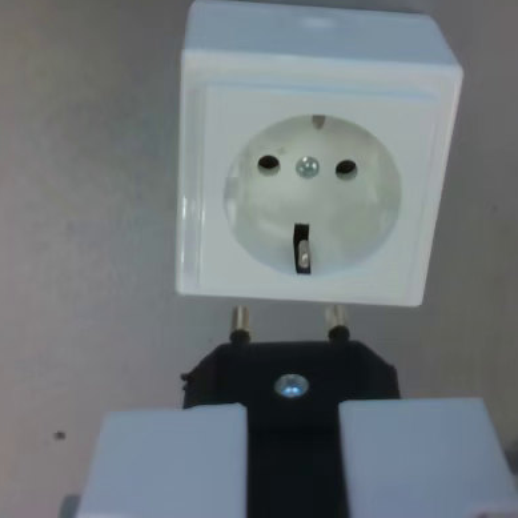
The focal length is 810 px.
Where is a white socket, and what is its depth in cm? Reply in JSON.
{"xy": [318, 111], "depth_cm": 16.9}
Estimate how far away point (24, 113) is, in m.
0.223
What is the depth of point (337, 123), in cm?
18.1
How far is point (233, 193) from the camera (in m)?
0.184
